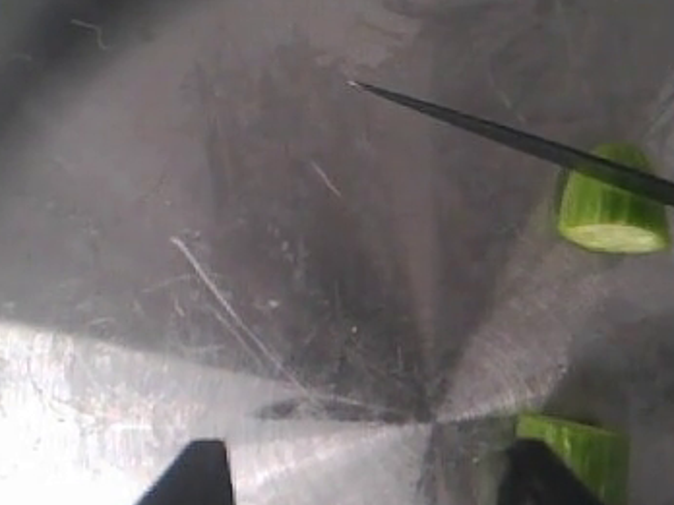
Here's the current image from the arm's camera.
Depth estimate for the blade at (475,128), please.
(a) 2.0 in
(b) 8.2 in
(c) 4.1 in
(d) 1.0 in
b
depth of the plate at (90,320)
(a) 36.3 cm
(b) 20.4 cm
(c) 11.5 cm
b
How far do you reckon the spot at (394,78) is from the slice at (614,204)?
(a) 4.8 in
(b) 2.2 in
b
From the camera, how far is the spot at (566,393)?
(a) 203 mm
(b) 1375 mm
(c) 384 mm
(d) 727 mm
a
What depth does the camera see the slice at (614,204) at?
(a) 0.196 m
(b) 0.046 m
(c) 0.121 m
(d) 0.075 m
a
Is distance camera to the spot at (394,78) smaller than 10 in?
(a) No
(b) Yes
b
